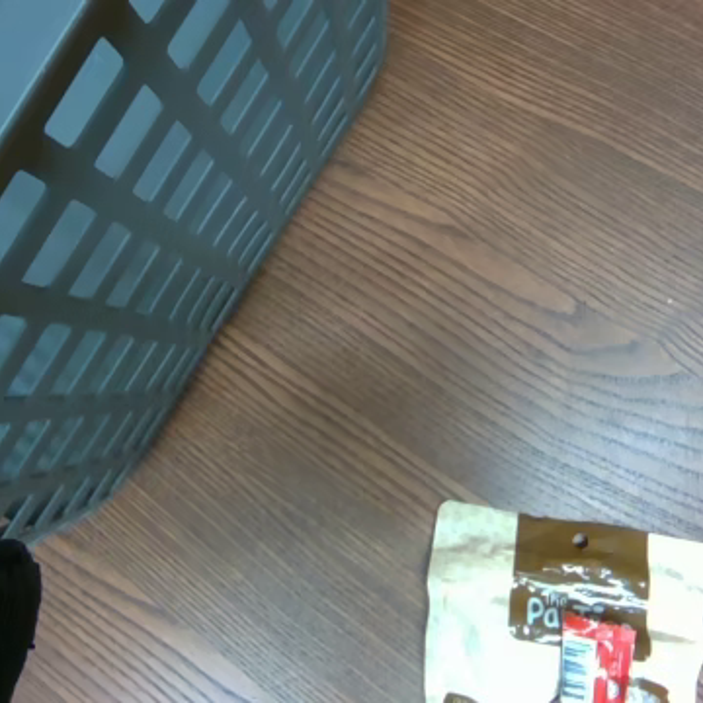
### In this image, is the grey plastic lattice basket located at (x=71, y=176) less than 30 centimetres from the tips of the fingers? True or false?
true

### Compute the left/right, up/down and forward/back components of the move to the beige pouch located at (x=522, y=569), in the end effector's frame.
right 8.4 centimetres, down 18.2 centimetres and forward 18.4 centimetres

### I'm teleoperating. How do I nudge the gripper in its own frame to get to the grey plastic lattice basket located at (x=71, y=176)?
left 7.4 centimetres, up 4.2 centimetres and forward 9.3 centimetres

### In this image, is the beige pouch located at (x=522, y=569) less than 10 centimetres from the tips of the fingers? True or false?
false

